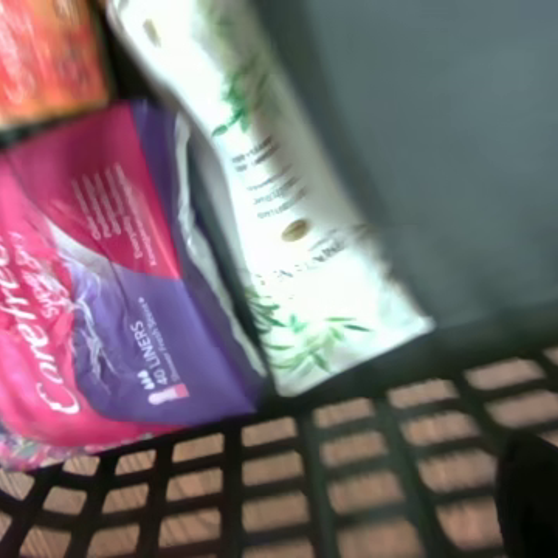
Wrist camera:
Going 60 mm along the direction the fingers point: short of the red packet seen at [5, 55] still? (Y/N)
Y

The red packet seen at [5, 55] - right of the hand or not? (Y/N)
N

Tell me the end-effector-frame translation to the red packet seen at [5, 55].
85 mm to the left, 65 mm up, 146 mm forward

